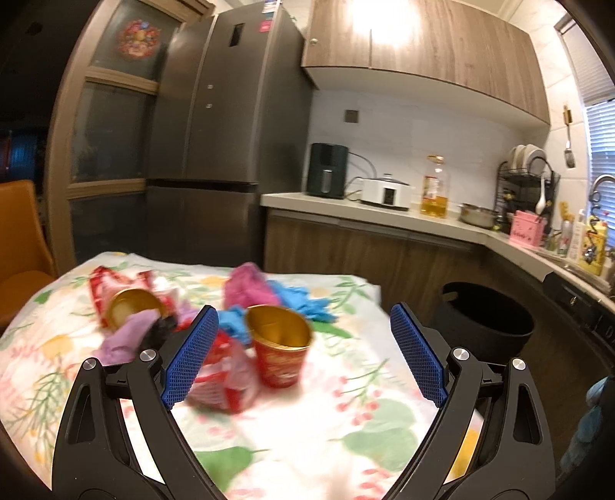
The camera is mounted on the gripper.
The point at [300, 235] sits 100.6 cm from the camera.
Looking through the camera, the point at [239, 57] is about 74.9 cm away.
From where the picture was taken, the point at [368, 131] is about 131.8 cm away.
Of the two, the point at [366, 112] and the point at [205, 167], the one nearest the camera is the point at [205, 167].
